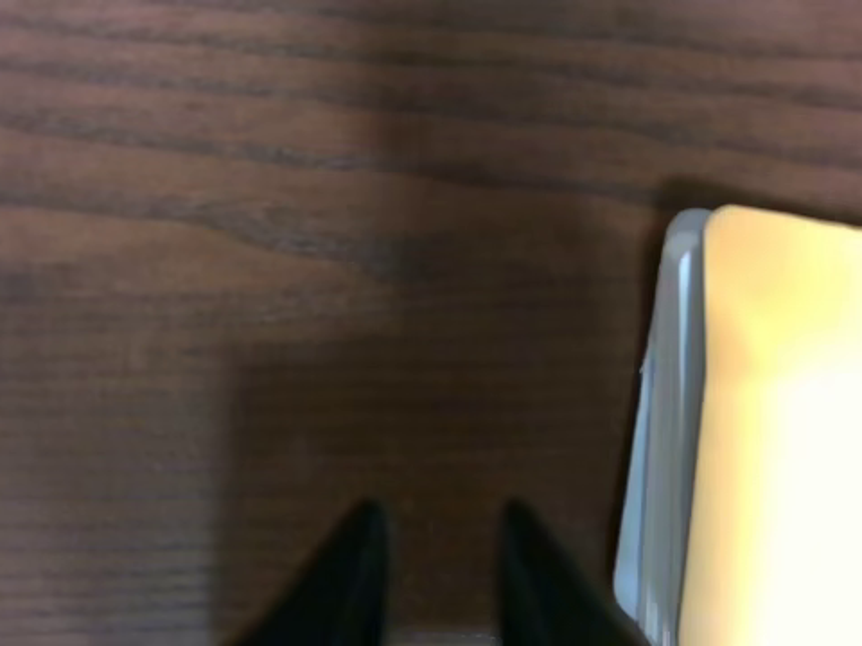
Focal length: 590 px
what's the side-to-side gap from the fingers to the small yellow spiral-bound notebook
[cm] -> Right by 7.1cm.
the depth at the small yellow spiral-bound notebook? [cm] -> About 9.8cm.
